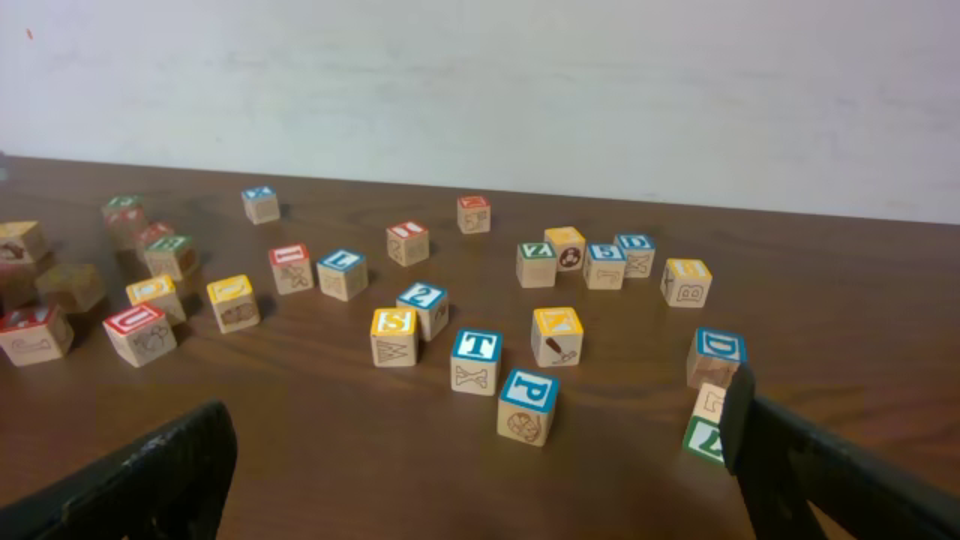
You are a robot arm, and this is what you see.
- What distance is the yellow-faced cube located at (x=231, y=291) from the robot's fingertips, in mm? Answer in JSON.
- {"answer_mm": 329}
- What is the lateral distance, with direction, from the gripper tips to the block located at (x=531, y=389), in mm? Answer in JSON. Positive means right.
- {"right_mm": 32}
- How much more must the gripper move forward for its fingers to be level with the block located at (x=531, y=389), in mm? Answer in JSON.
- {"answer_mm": 158}
